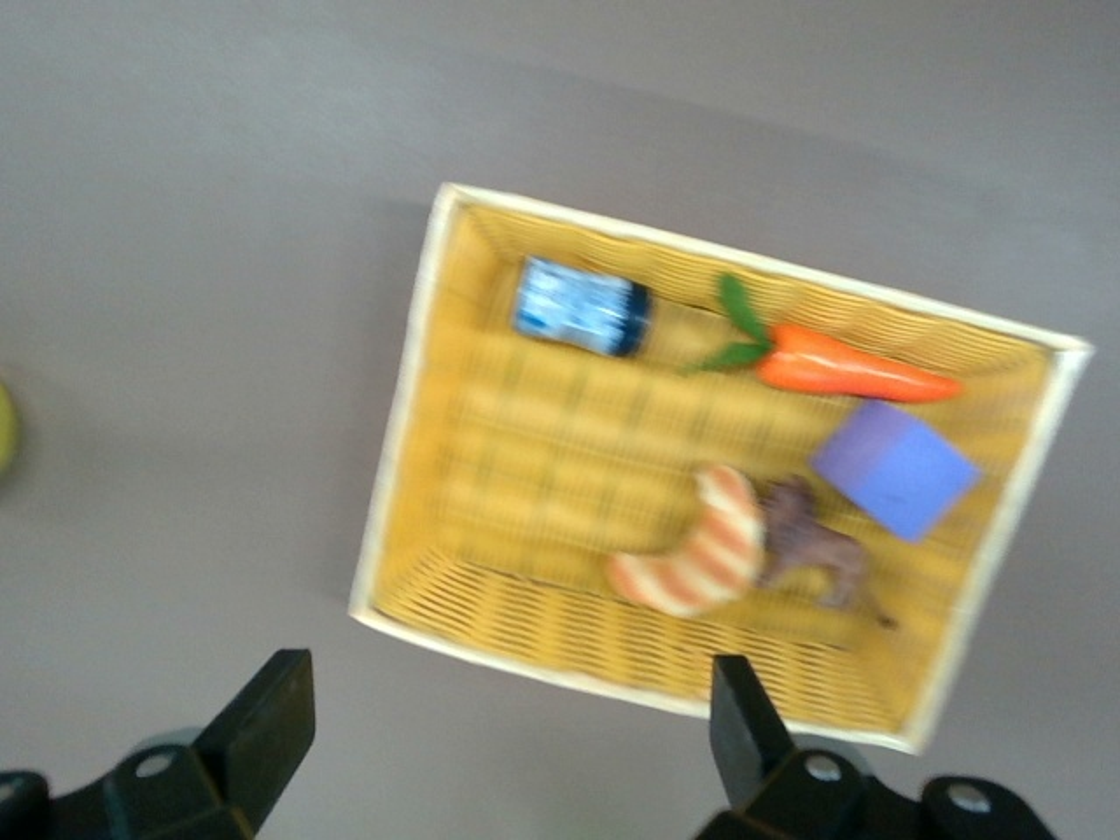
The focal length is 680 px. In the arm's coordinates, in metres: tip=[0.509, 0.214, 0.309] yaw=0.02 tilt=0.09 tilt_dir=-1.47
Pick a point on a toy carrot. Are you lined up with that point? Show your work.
Toy carrot: pixel (802, 359)
Going straight down, the gripper lands at: (540, 417)
Error right in the image ≈ 0.165 m
Error up in the image ≈ 0.042 m
Image right, in the arm's axes = (cos(yaw), sin(yaw)) = (cos(0.02), sin(0.02)) = (1.000, 0.020)
Image up, in the arm's axes = (-sin(yaw), cos(yaw)) = (-0.020, 1.000)
Move = error right · image right + error up · image up = 0.165 · (1.000, 0.020) + 0.042 · (-0.020, 1.000) = (0.164, 0.045) m
Target = tip + move = (0.509, 0.214) + (0.164, 0.045) = (0.673, 0.259) m
Distance to move = √(0.164² + 0.045²) = 0.170 m
Lined up (within 0.02 m)? 0.170 ≥ 0.02, so no
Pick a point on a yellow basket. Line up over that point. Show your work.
Yellow basket: pixel (538, 455)
Going straight down, the gripper lands at: (540, 417)
Error right in the image ≈ -0.003 m
Error up in the image ≈ -0.027 m
Image right, in the arm's axes = (cos(yaw), sin(yaw)) = (cos(0.02), sin(0.02)) = (1.000, 0.020)
Image up, in the arm's axes = (-sin(yaw), cos(yaw)) = (-0.020, 1.000)
Move = error right · image right + error up · image up = -0.003 · (1.000, 0.020) + (-0.027) · (-0.020, 1.000) = (-0.002, -0.027) m
Target = tip + move = (0.509, 0.214) + (-0.002, -0.027) = (0.507, 0.187) m
Distance to move = √((-0.002)² + (-0.027)²) = 0.027 m
Lined up already (within 0.02 m)? 0.027 ≥ 0.02, so no
